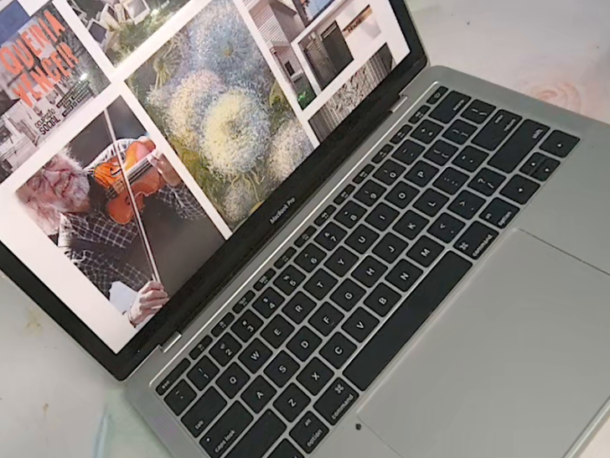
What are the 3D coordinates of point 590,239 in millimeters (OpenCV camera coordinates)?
(152, 7, 318)

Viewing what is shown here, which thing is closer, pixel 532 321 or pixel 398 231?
pixel 532 321

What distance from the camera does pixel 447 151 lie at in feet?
1.241

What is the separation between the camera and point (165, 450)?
32.0cm

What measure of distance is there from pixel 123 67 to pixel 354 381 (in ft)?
0.661

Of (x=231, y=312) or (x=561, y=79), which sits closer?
(x=231, y=312)

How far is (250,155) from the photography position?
0.353m

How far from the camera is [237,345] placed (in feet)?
1.114

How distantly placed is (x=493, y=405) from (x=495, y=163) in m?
0.147

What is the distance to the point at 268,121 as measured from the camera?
35.4cm

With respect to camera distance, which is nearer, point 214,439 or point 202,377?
point 214,439

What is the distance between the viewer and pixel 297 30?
35.0cm

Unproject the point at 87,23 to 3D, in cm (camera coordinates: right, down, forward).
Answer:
(-11.2, -9.7, 28.6)

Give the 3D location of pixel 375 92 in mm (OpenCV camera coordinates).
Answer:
(46, -84, 395)

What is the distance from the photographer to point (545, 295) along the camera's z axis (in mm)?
307

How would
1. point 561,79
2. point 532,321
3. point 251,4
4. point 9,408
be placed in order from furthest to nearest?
1. point 561,79
2. point 9,408
3. point 251,4
4. point 532,321

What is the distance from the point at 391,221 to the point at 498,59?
0.150 meters

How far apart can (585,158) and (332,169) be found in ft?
0.499

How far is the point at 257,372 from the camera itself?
0.326 metres

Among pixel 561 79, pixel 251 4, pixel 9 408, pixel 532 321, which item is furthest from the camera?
pixel 561 79

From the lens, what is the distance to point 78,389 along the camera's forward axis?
0.361m

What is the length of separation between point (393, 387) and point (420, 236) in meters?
0.091
